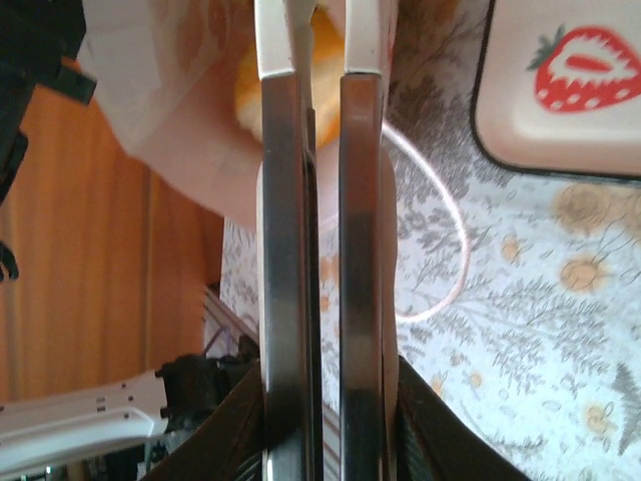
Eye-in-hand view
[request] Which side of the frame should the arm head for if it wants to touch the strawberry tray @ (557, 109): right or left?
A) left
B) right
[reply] B) right
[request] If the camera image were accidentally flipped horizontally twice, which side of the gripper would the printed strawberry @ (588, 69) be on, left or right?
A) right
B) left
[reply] A) right
